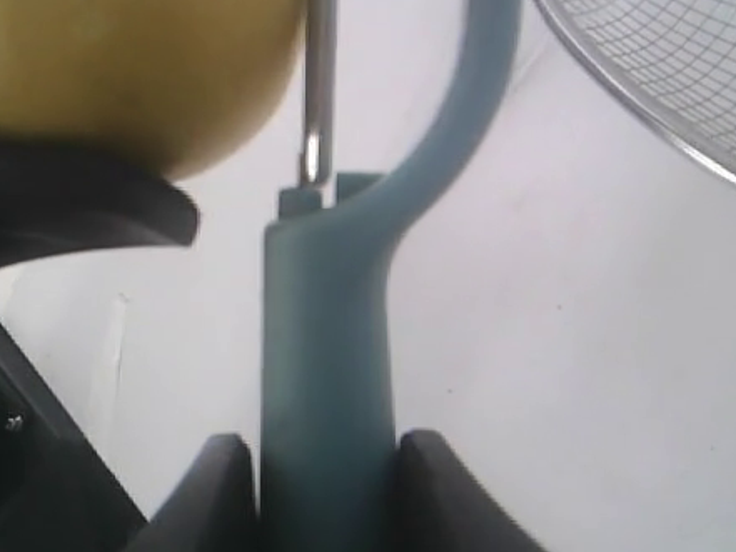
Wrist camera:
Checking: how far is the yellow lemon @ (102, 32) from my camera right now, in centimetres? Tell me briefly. The range from the camera to the yellow lemon @ (102, 32) is 9.2 cm.
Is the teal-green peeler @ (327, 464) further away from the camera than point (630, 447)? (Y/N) N
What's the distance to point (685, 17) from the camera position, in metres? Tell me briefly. Looking through the camera, point (685, 17) is about 0.274 m away.
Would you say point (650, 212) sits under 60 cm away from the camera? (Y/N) Y
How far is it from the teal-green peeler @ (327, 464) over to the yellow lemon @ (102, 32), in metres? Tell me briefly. Between the teal-green peeler @ (327, 464) and the yellow lemon @ (102, 32), the distance is 0.058 m.
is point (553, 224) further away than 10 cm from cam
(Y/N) Y
